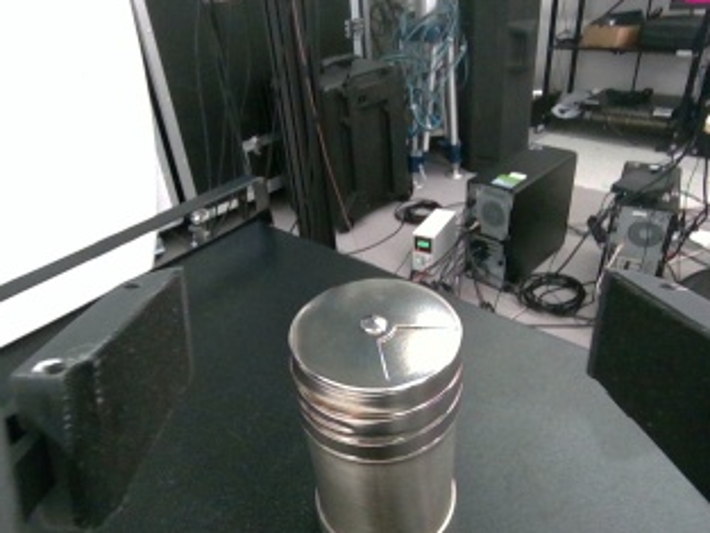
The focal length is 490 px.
Measured from the camera, the spot at (x=377, y=35) sits behind the spot at (x=148, y=257) by 0.6 meters.
Comparing the spot at (x=561, y=314) with the spot at (x=307, y=168), the object at greater depth is the spot at (x=561, y=314).
From the viewpoint of this photo, the spot at (x=497, y=35) is 2.1 meters away.
In this image, the depth of the spot at (x=103, y=168) is roughly 1.6 meters.
The direct distance between the spot at (x=377, y=35) and the spot at (x=638, y=468) works out to 2.5 meters.
